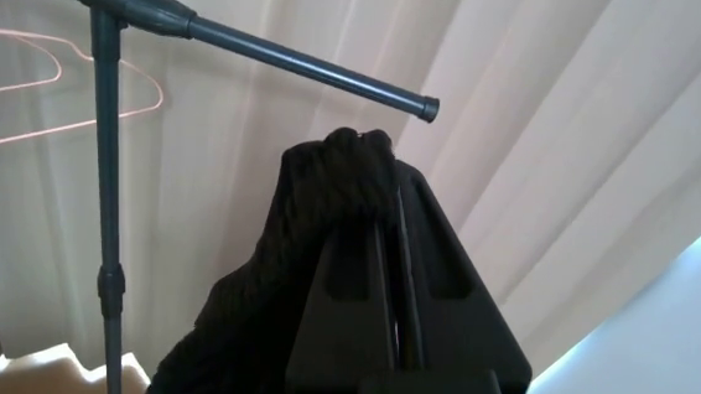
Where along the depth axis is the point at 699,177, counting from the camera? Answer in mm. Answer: Its depth is about 724 millimeters.
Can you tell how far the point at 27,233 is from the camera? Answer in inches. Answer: Estimated at 35.5 inches.
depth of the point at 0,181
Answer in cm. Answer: It's 80.1 centimeters away.
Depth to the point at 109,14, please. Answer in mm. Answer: The point at 109,14 sits about 345 millimeters away.
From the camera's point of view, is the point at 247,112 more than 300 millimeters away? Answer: Yes.
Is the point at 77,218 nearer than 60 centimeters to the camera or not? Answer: No.
